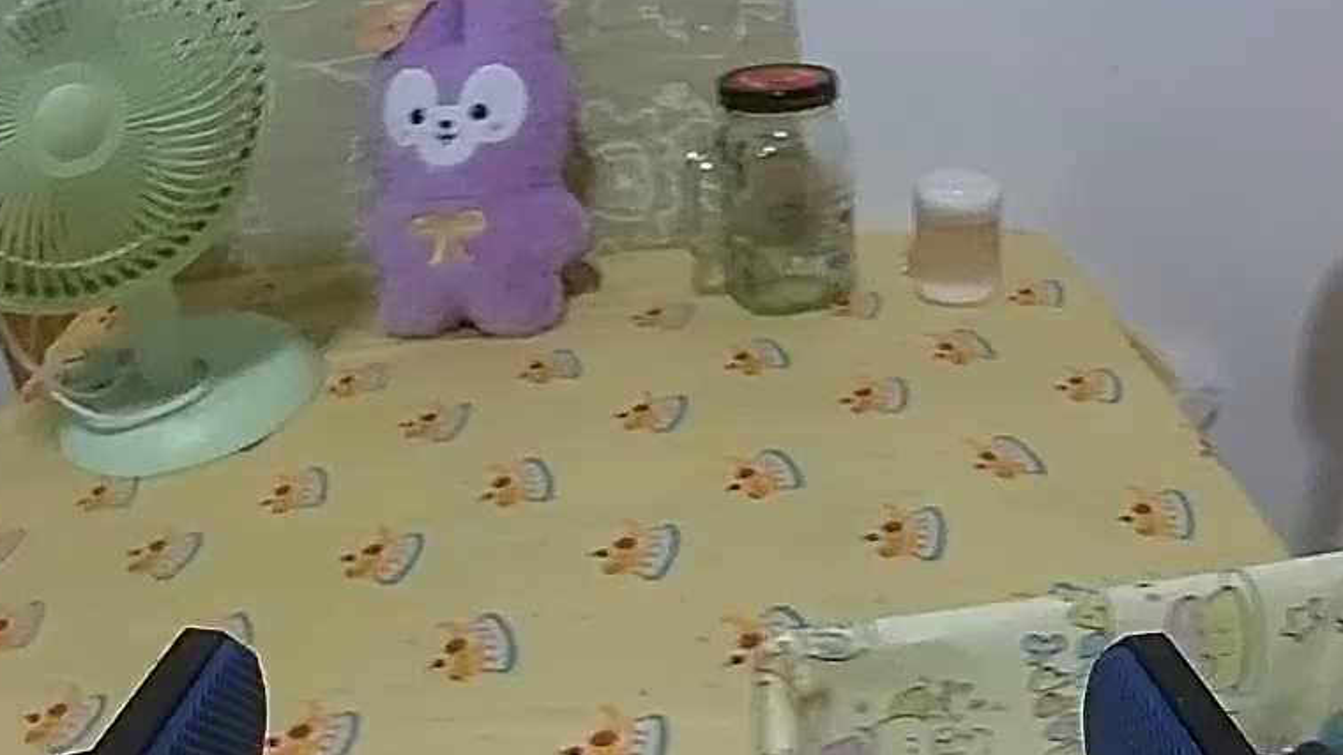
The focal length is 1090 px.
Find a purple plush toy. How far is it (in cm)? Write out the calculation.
Location: (479, 221)
Opposite edges: (379, 155), (564, 155)
Span in the image = 564 − 379 = 185 px
Physical span ≈ 11.6 cm
Distance from the camera = focal length × physical span / span in the image = 1090 × 11.6 / 185 = 68.3 cm
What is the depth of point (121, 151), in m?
0.454
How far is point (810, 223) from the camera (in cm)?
64.7
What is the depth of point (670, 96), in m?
0.726
